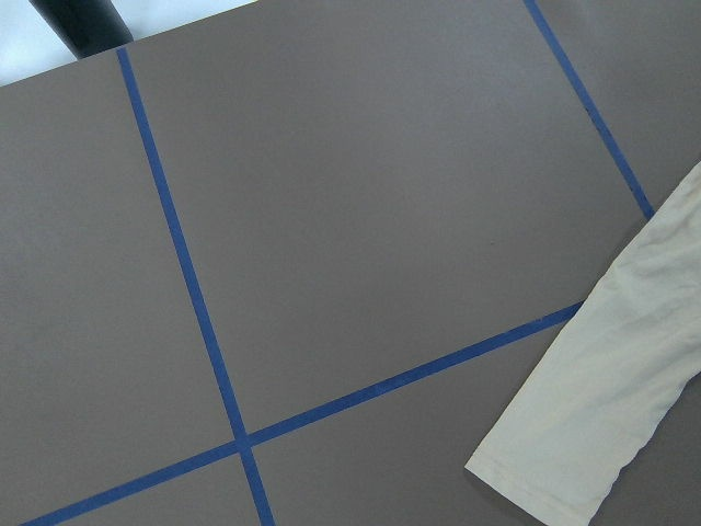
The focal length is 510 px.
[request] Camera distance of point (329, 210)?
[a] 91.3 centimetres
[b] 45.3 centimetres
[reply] [b] 45.3 centimetres
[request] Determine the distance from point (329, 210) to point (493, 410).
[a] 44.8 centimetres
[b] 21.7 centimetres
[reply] [b] 21.7 centimetres
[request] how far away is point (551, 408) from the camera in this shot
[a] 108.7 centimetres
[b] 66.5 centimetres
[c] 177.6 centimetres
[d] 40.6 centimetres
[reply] [d] 40.6 centimetres
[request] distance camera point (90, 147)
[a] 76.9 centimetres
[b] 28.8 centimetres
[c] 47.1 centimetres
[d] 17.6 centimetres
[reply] [c] 47.1 centimetres
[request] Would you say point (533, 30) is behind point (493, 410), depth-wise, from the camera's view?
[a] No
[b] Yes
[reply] [b] Yes
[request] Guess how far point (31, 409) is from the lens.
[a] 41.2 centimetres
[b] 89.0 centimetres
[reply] [a] 41.2 centimetres
